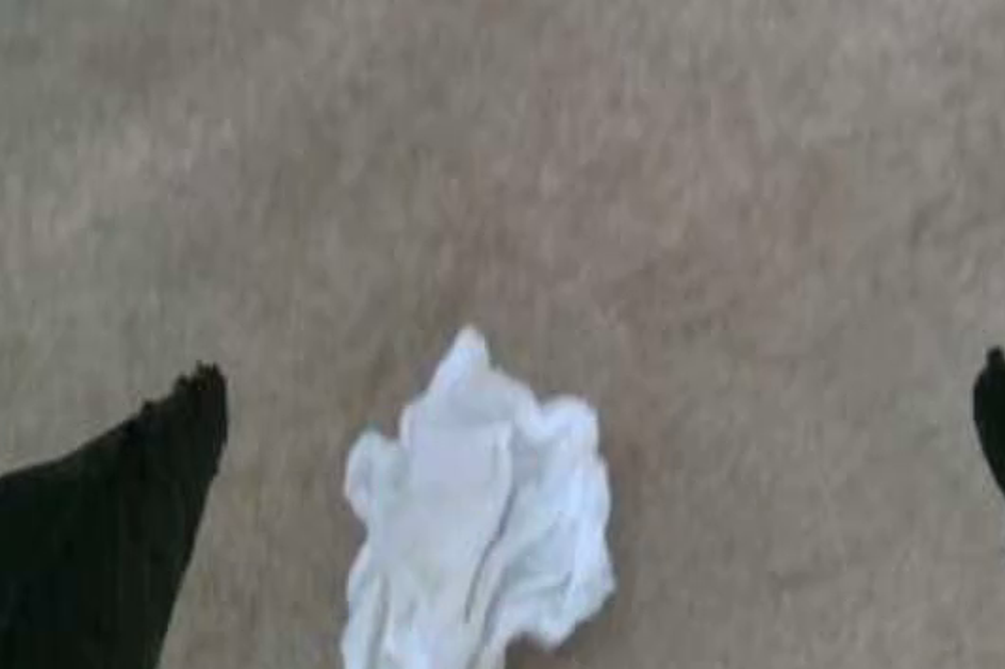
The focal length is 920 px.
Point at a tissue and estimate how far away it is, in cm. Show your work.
Location: (474, 566)
Edge pixels: (349, 573), (613, 579)
Apparent span = √((613 - 349)² + (579 - 573)²) = 264 px
True span ≈ 8.2 cm
Depth = focal length · true span / apparent span = 920 · 8.2 / 264 = 28.6 cm
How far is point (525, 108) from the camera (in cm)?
36.9
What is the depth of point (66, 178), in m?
0.406
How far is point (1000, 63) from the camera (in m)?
0.334
